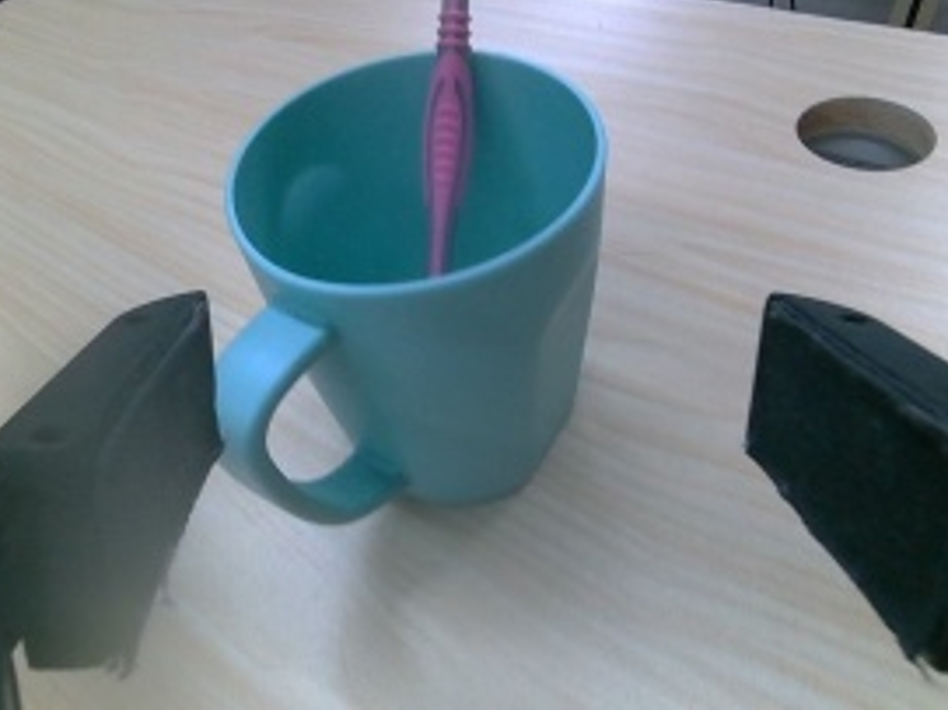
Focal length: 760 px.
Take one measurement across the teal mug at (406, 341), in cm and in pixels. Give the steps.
True size ~ 11.7 cm
Edges: (398, 495), (423, 58)
Size in the image = sqrt((423 - 398)**2 + (495 - 58)**2) = 438 px
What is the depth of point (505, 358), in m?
0.17
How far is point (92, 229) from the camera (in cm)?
33.7
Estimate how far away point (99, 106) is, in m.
0.41
